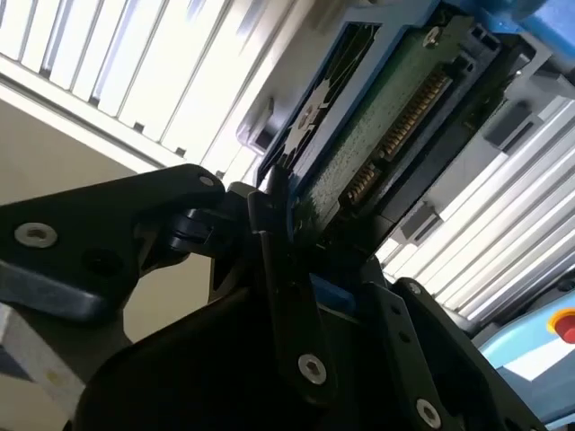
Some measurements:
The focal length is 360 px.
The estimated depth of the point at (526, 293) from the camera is 16 inches.
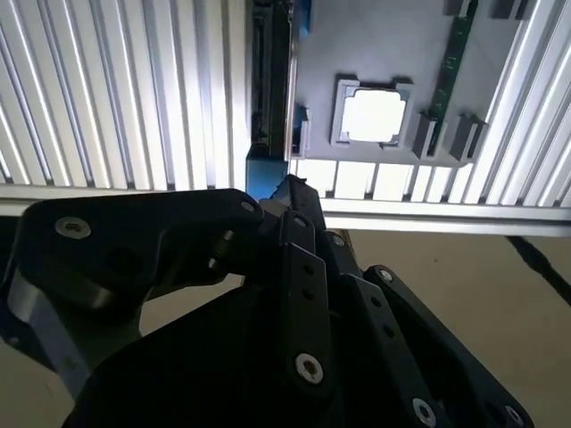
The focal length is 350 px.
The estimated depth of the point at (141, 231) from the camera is 3 inches.
